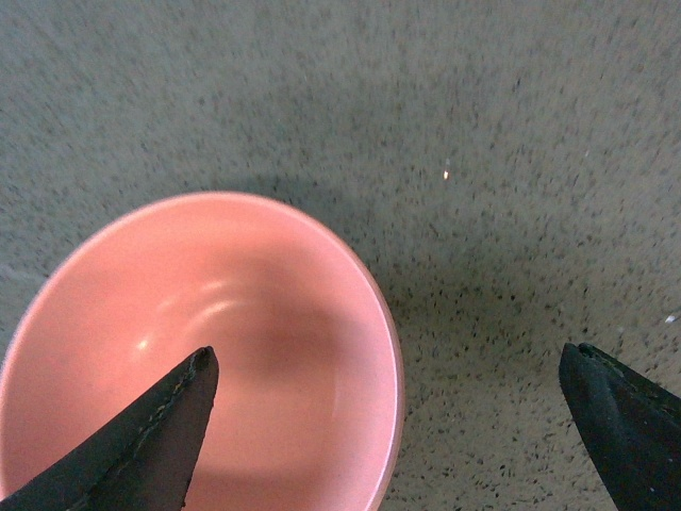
Please report the left/right offset of the bowl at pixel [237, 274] from the gripper. Answer: Roughly 55 mm to the left for the bowl.
How much reach is still needed along the approach axis to get level with the bowl? Answer: Close to 89 mm.
